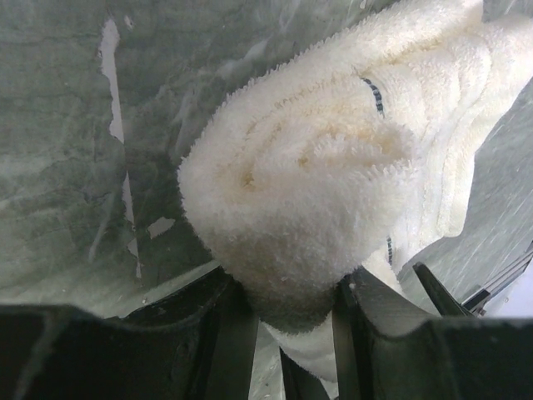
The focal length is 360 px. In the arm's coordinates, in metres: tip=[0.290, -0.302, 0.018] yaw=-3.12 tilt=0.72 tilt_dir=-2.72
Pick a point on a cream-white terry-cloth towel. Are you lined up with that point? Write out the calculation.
Cream-white terry-cloth towel: pixel (328, 166)
Spot straight below the gripper: (275, 225)
Error right in the image ≈ -0.003 m
Error up in the image ≈ 0.049 m
Image right, in the arm's axes = (cos(yaw), sin(yaw)) = (cos(-3.12), sin(-3.12)) = (-1.000, -0.022)
Image up, in the arm's axes = (-sin(yaw), cos(yaw)) = (0.022, -1.000)
Move = error right × image right + error up × image up = -0.003 × (-1.000, -0.022) + 0.049 × (0.022, -1.000) = (0.004, -0.049) m
Target = tip + move = (0.290, -0.302) + (0.004, -0.049) = (0.294, -0.351) m
Distance to move = √(0.004² + (-0.049)²) = 0.049 m
Lined up (within 0.02 m)? 0.049 ≥ 0.02, so no
